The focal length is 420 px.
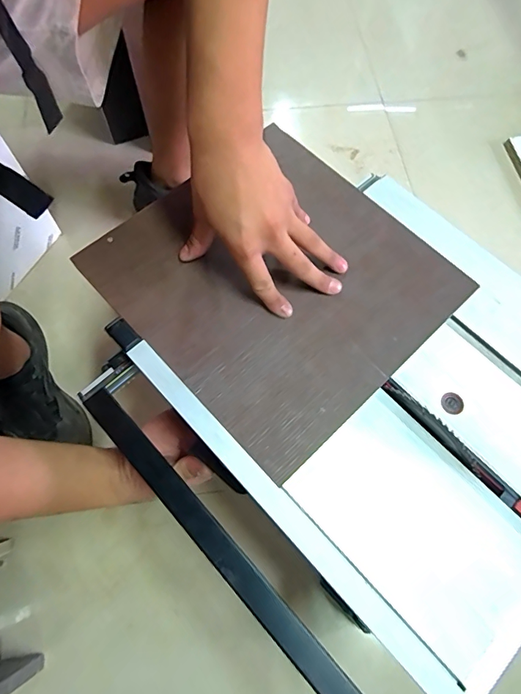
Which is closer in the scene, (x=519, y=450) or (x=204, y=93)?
(x=204, y=93)

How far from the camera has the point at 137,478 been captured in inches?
17.37

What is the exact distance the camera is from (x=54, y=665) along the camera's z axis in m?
0.555

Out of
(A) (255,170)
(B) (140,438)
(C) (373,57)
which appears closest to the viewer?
(A) (255,170)

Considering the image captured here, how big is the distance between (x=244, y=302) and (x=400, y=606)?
0.943ft

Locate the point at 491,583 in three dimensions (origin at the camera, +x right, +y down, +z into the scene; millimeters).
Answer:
(188, 192, 344)

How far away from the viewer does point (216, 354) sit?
1.295 ft

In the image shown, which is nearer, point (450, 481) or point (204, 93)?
point (204, 93)

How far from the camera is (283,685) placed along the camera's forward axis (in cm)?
56.0

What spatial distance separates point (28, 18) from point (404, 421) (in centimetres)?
54.2

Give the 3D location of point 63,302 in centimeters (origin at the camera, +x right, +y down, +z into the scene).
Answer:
(-36.1, -8.3, 78.0)

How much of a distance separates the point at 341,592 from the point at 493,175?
3.025 feet

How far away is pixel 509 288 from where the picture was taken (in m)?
0.447

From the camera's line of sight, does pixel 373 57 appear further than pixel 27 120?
Yes

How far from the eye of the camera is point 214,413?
0.367m

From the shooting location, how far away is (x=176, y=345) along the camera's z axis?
1.292 ft

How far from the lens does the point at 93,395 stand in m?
0.392

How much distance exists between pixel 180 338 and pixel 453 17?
128.9 centimetres

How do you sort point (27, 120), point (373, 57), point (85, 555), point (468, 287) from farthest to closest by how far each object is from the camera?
point (373, 57) → point (27, 120) → point (85, 555) → point (468, 287)

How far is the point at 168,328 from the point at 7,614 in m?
0.485

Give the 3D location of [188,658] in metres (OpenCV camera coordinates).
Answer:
(-0.096, 0.414, 0.564)

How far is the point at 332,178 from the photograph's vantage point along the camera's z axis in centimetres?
47.7

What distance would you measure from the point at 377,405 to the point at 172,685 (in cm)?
47.4
